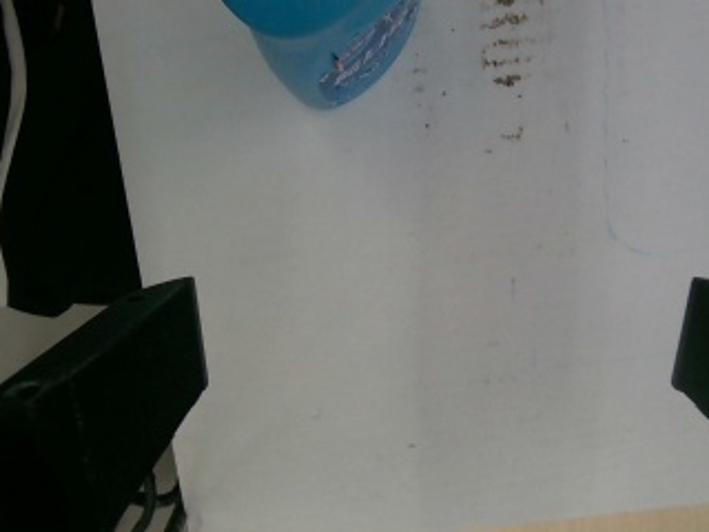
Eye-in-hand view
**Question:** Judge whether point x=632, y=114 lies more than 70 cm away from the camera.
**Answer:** no

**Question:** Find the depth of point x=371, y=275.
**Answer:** Around 31.1 cm.

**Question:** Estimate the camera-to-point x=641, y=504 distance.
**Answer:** 33.7 cm.

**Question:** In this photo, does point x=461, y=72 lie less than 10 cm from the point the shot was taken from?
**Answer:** no

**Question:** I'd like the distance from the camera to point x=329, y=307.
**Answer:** 31.5 cm.

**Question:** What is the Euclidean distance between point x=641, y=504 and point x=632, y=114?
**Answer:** ~27.8 cm

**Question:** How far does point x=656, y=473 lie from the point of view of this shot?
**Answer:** 33.2 cm from the camera.

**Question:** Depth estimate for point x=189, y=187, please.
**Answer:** 30.3 cm or so.

